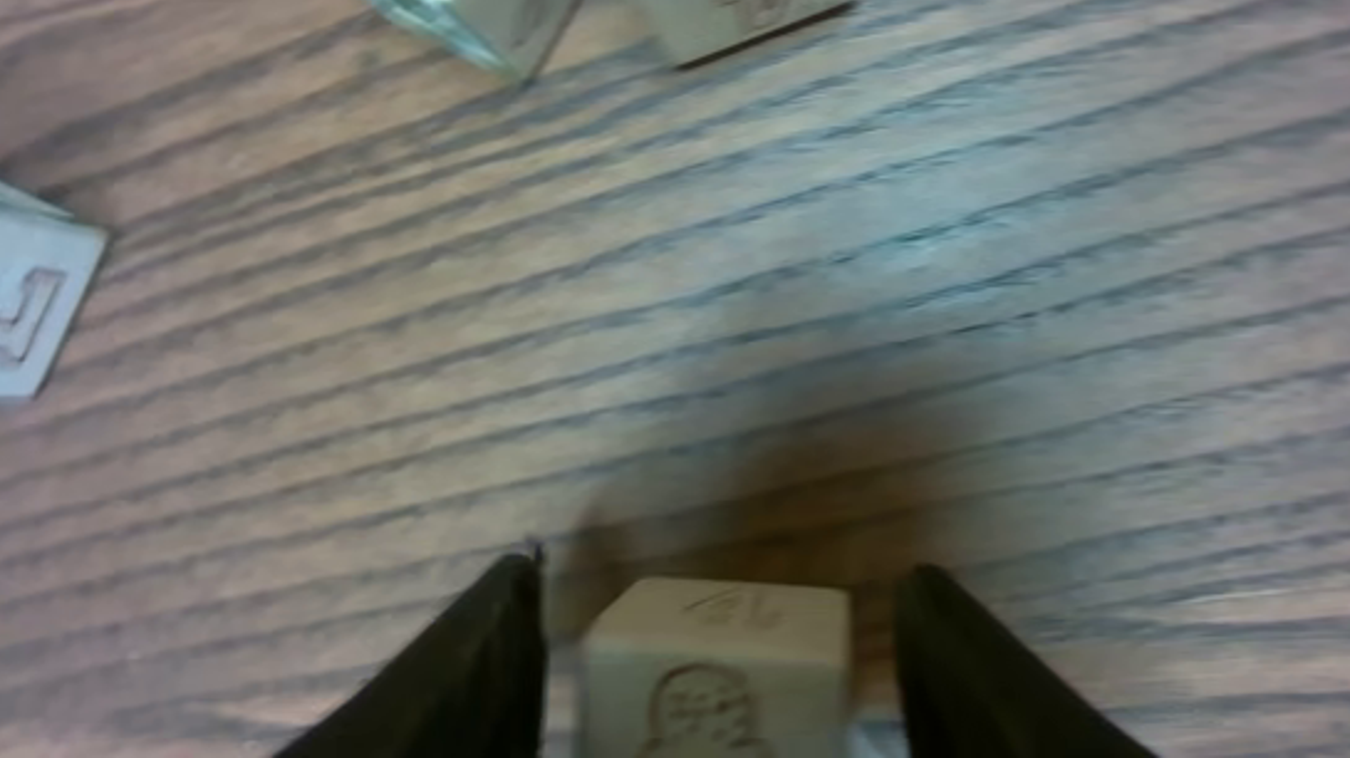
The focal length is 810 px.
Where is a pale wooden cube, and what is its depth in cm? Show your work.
Location: (717, 657)
Endpoints: (585, 667), (848, 667)
Size in pixels = 848 - 585 = 263 px
Real size ≈ 2.7 cm
Distance = focal length * real size / size in pixels = 810 * 2.7 / 263 = 8.3 cm
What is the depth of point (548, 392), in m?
0.12
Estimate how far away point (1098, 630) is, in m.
0.11
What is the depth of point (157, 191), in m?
0.14
